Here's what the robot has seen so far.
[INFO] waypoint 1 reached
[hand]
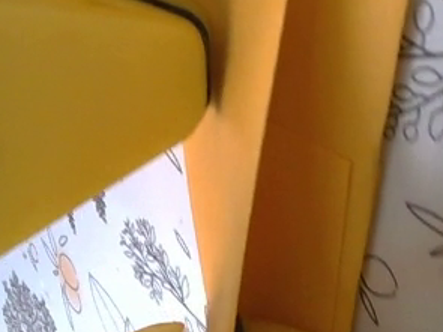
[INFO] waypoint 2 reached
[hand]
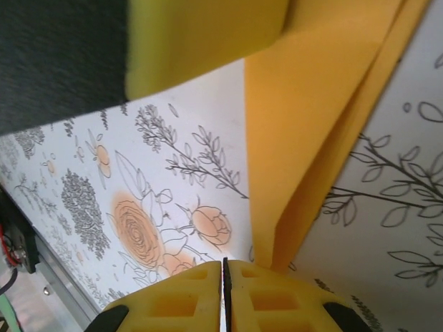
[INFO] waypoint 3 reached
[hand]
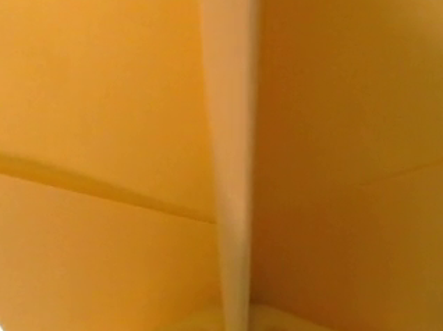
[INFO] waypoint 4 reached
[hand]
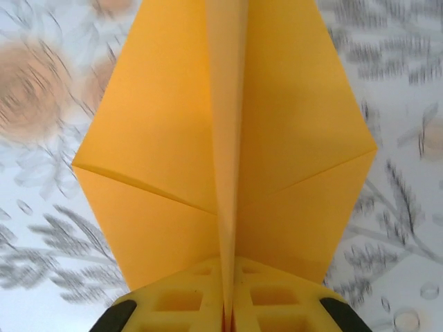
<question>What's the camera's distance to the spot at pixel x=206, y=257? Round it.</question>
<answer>About 0.09 m.</answer>
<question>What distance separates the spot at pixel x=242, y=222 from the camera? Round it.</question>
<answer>About 0.08 m.</answer>
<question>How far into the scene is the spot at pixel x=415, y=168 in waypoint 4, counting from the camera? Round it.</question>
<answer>About 0.10 m.</answer>
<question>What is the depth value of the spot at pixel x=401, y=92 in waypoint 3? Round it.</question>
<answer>About 0.08 m.</answer>
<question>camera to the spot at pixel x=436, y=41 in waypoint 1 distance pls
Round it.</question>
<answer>About 0.06 m.</answer>
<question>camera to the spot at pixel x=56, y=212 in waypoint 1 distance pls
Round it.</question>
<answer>About 0.07 m.</answer>
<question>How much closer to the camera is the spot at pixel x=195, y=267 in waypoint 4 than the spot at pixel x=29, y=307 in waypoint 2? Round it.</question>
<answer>0.36 m.</answer>
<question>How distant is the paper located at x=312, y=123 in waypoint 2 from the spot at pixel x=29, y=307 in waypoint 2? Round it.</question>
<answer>About 0.55 m.</answer>
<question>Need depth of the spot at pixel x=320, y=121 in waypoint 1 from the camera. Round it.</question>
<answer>About 0.07 m.</answer>
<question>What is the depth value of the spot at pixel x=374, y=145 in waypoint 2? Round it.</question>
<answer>About 0.06 m.</answer>
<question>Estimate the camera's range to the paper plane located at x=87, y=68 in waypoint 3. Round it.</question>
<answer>About 0.08 m.</answer>
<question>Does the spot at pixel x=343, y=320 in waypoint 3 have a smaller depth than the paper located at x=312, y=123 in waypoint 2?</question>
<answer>No.</answer>
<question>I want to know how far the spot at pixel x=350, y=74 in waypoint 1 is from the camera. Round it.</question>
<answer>About 0.07 m.</answer>
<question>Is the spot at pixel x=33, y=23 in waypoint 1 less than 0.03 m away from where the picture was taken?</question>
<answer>No.</answer>
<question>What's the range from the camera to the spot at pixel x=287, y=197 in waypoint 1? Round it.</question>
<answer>About 0.08 m.</answer>
